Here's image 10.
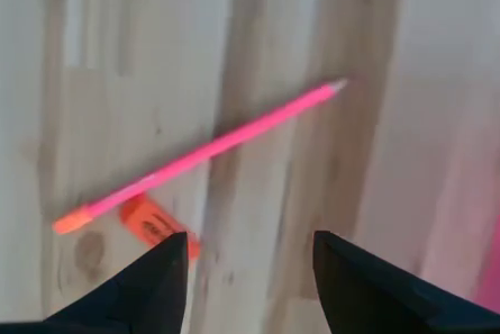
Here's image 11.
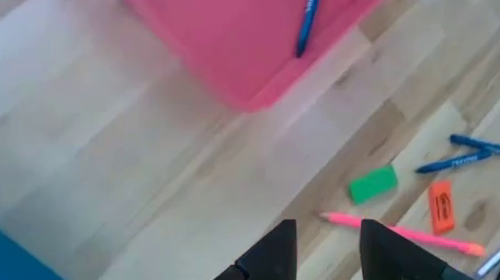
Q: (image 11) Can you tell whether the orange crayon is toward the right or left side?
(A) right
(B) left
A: A
